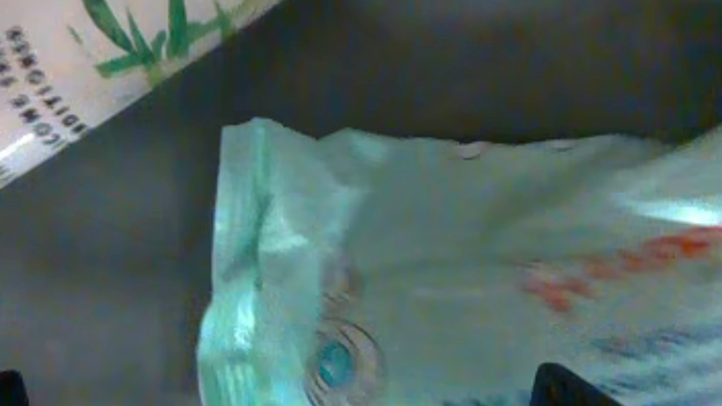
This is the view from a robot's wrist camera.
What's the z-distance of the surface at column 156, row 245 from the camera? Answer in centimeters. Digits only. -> 13.1
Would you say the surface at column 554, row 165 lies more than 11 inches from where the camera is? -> No.
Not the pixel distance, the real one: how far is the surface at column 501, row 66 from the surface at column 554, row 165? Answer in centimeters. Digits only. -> 2.3
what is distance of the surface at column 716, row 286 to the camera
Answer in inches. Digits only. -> 4.7
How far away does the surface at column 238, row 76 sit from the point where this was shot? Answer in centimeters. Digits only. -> 12.7
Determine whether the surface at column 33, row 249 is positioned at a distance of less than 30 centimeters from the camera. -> Yes.
